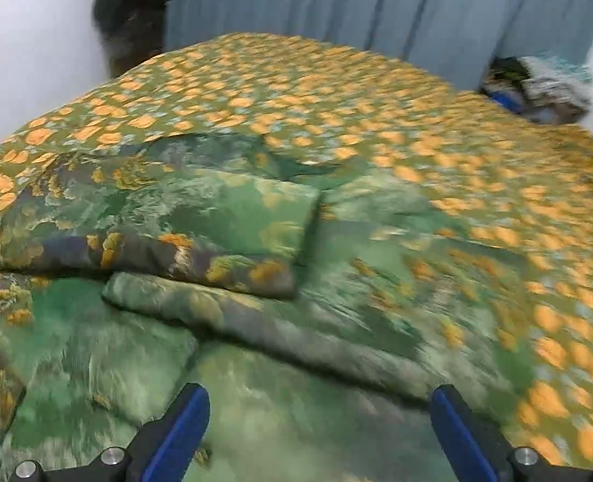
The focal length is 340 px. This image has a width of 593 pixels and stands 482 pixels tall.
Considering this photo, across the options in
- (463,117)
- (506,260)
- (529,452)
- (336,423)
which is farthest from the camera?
(463,117)

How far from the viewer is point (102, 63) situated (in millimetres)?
1841

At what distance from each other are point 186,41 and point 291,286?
8.375 feet

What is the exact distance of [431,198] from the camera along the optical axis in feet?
1.58

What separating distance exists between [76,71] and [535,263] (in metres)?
2.48

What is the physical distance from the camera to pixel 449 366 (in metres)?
0.20

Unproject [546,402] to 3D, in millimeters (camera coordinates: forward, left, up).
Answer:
(230, -244, -148)

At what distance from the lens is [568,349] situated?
291mm

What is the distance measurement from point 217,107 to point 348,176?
352 mm

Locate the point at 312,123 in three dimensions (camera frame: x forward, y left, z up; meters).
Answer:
(0.604, -0.027, 0.222)

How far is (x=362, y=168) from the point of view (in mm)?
431

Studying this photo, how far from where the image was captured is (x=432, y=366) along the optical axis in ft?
0.66

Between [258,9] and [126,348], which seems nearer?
[126,348]

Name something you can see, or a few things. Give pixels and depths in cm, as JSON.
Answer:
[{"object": "folded sleeve", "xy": [268, 326], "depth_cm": 22.0}]

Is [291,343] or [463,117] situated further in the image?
[463,117]

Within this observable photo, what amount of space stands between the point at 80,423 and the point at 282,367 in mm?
141

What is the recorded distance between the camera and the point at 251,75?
819 mm

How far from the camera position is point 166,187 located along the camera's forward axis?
309 millimetres
